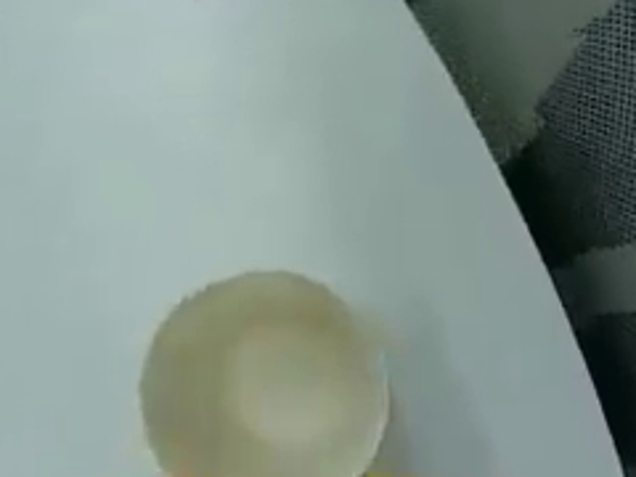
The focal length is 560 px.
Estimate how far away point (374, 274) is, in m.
0.28
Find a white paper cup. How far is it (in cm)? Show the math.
Location: (263, 393)
Edge pixels: (141, 396), (388, 396)
Apparent size = 388 - 141 = 247 px
Physical size ≈ 7.5 cm
Depth = focal length × physical size / apparent size = 560 × 7.5 / 247 = 17.0 cm
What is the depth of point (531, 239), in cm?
27.4
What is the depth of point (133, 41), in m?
0.32
